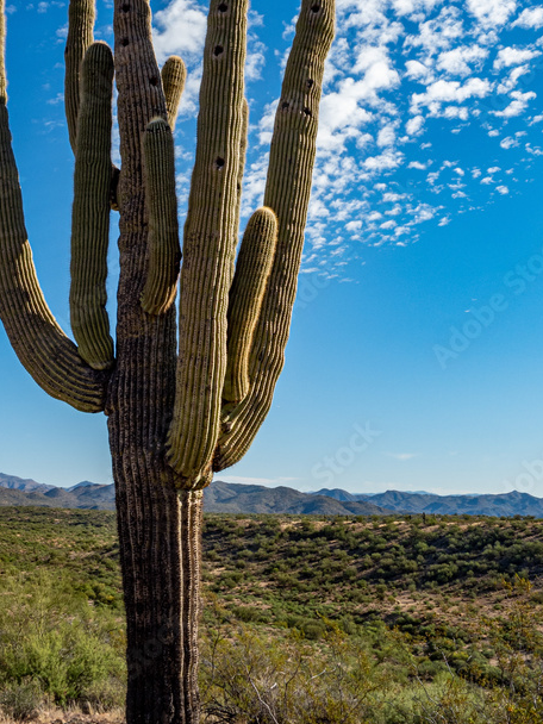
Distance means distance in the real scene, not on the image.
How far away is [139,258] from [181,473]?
1.81 meters

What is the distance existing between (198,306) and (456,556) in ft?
76.8

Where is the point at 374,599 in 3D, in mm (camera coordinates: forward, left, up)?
(22162, -3123, -7157)

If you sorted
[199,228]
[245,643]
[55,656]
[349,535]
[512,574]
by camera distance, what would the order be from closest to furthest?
[199,228] → [245,643] → [55,656] → [512,574] → [349,535]

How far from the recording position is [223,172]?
17.6ft

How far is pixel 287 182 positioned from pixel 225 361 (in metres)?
1.77

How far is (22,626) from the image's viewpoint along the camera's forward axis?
10.3 m

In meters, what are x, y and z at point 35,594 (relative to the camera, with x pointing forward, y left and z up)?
(12.11, 3.99, -3.87)

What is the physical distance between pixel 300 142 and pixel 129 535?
3.59m

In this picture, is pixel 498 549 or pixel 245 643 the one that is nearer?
pixel 245 643

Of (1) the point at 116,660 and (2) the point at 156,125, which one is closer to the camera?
(2) the point at 156,125

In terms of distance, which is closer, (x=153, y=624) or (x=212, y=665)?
(x=153, y=624)

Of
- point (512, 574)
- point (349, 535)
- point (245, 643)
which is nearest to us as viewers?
point (245, 643)

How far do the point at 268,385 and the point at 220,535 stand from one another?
30.7 m

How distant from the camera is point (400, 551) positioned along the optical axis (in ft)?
90.0

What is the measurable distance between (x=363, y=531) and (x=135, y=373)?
27.2m

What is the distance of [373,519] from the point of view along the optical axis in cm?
3524

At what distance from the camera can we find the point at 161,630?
212 inches

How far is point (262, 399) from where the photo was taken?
5.88m

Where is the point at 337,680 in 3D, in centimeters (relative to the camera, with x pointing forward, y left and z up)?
(620, -55, -266)

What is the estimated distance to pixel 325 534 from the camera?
3216 cm

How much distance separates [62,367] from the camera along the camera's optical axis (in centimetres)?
582

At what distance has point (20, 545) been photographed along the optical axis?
104 ft
